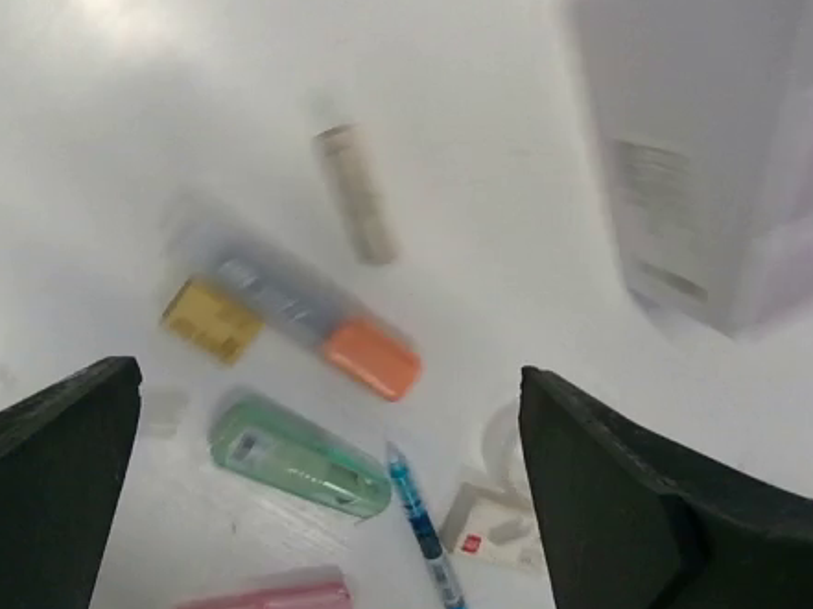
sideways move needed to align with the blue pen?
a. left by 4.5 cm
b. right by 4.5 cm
b
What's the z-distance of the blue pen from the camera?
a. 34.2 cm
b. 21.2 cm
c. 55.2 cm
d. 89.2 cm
a
